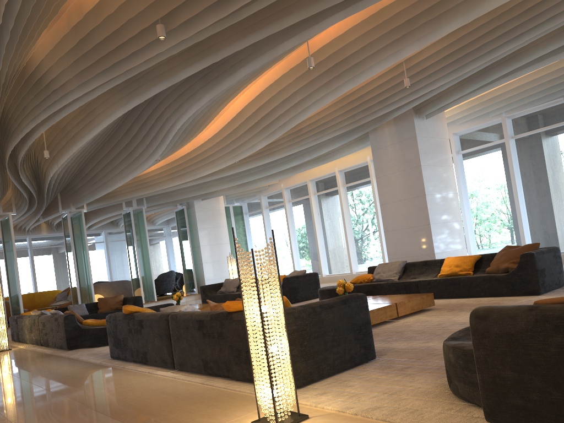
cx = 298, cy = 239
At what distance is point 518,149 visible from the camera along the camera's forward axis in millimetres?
11340

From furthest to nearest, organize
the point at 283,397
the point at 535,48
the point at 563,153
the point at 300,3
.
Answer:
1. the point at 563,153
2. the point at 535,48
3. the point at 300,3
4. the point at 283,397

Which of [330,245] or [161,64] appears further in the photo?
[330,245]

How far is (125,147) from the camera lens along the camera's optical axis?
10802 mm

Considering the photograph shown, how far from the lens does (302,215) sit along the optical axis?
17.2 metres

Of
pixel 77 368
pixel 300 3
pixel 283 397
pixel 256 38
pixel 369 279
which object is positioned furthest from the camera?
pixel 369 279

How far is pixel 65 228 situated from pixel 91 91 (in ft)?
33.4

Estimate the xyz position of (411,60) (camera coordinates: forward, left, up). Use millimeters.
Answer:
(8078, -1865, 2967)

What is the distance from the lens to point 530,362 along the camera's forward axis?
215 centimetres

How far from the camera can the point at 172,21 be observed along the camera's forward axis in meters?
5.23

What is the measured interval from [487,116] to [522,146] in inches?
42.7

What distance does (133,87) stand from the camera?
274 inches

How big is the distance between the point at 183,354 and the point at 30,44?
401 cm

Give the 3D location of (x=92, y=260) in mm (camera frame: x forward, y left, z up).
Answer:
(22431, 9491, -969)

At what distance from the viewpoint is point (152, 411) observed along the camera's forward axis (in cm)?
357

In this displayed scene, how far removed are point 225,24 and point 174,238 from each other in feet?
66.5

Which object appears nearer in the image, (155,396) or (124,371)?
(155,396)

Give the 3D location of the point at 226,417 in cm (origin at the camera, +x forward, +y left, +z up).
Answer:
(317, 47, -115)

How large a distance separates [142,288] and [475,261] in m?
11.8

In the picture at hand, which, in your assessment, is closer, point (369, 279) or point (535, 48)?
point (535, 48)

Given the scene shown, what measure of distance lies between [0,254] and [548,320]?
22421 millimetres

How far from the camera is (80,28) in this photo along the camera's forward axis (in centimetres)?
566

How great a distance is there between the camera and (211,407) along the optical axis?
3439mm
